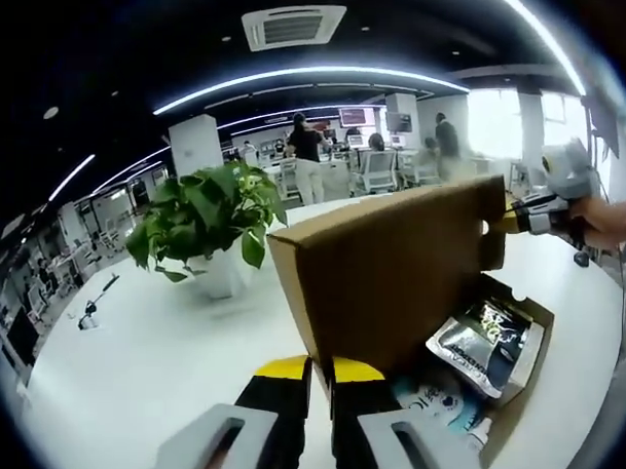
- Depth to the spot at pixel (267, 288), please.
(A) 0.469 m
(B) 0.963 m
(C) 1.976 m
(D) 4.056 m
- (A) 0.469 m
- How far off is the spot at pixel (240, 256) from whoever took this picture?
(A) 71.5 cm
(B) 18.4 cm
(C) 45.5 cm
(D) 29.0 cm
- (C) 45.5 cm
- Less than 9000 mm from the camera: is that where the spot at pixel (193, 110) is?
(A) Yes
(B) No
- (A) Yes
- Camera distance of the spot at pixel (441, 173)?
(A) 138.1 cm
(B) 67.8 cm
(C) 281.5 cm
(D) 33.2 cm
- (C) 281.5 cm
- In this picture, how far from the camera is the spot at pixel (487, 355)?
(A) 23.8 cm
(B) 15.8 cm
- (B) 15.8 cm
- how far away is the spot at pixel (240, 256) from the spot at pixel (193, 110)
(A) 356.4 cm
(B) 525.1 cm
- (B) 525.1 cm
